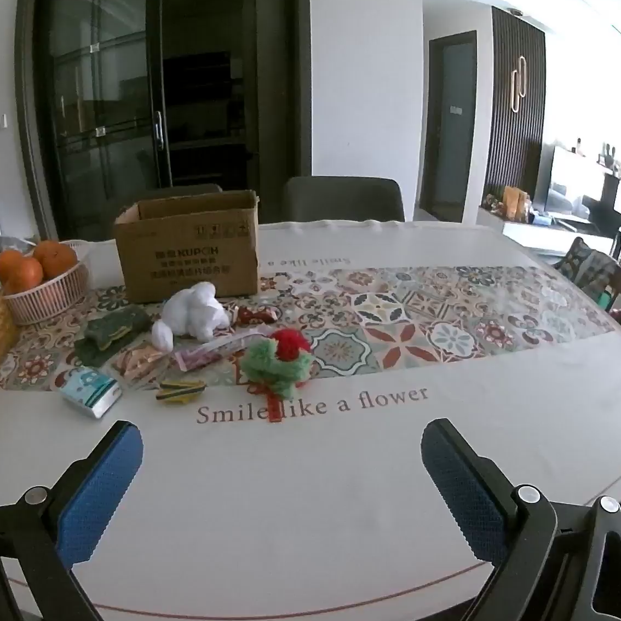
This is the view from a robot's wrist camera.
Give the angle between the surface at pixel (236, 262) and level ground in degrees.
90°.

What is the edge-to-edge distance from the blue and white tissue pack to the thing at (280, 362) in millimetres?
152 mm.

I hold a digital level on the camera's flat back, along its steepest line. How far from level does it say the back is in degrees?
57°.

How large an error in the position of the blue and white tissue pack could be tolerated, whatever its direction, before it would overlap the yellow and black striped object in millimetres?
56 mm.

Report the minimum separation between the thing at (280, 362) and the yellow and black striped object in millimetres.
47 mm.

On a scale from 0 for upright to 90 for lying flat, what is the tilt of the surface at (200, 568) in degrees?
90°.

